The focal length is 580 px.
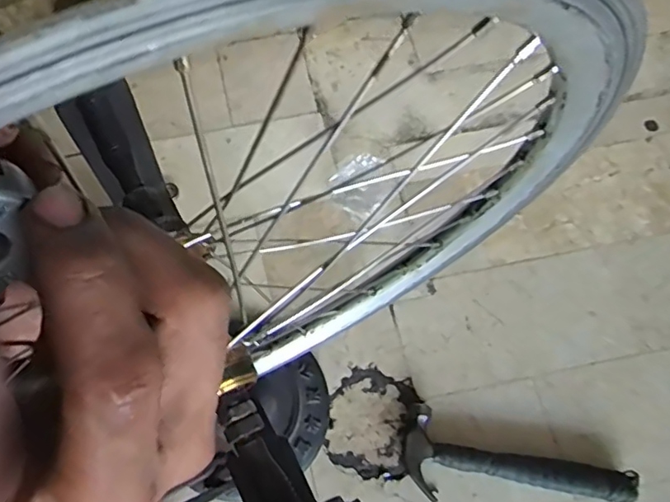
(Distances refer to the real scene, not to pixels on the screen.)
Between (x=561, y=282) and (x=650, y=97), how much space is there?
0.337 m

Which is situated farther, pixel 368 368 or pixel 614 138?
pixel 614 138

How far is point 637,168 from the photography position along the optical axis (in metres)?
0.901

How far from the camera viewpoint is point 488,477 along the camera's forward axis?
0.715 meters

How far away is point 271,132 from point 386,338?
35.0 cm

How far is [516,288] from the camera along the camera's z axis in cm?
83.0

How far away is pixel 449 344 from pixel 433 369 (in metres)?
0.042

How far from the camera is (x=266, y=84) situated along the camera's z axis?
90.4 cm

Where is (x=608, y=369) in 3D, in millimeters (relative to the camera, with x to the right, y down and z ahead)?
(347, 155, 800)

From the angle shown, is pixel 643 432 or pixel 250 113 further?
pixel 250 113

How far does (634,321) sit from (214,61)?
702mm

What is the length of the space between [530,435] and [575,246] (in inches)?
10.77

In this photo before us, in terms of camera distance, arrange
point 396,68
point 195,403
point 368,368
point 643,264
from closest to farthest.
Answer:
1. point 195,403
2. point 368,368
3. point 643,264
4. point 396,68

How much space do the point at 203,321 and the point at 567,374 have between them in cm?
73.3

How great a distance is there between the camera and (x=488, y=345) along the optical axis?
78.7 cm

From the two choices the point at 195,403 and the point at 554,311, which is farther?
the point at 554,311

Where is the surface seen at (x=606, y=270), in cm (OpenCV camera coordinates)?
(35.1, 2.9, 82.6)

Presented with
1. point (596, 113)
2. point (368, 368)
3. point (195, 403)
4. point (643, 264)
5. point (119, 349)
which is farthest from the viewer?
point (643, 264)

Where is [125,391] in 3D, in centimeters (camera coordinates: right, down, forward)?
(-4.3, 2.9, 11.4)

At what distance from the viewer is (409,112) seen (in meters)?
0.913

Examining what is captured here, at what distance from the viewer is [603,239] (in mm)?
860

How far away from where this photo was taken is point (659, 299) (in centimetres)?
82.6

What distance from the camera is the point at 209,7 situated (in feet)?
0.315
